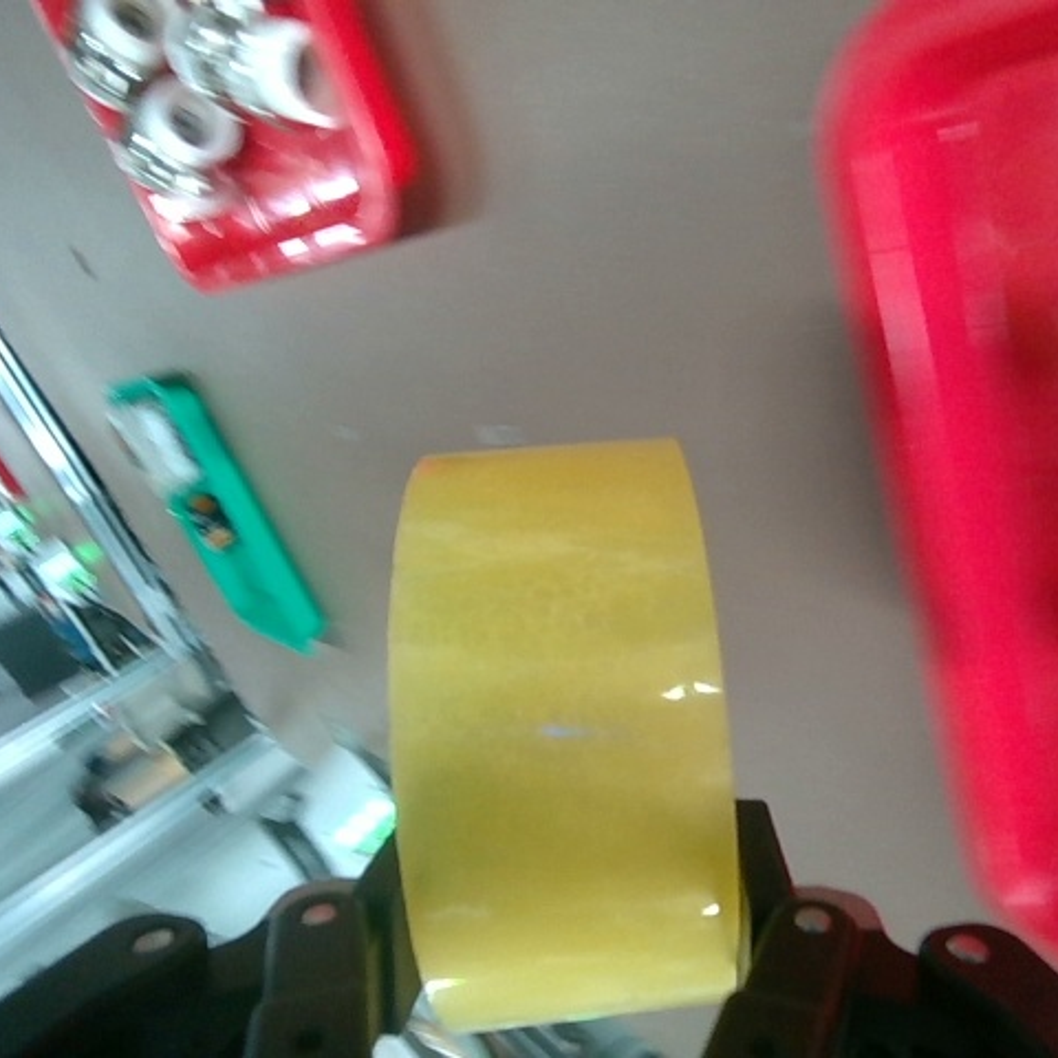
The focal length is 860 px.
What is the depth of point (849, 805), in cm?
42.3
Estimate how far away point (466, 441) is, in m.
0.501
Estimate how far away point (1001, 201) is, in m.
0.225
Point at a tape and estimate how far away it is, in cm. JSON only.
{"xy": [567, 814], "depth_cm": 12.3}
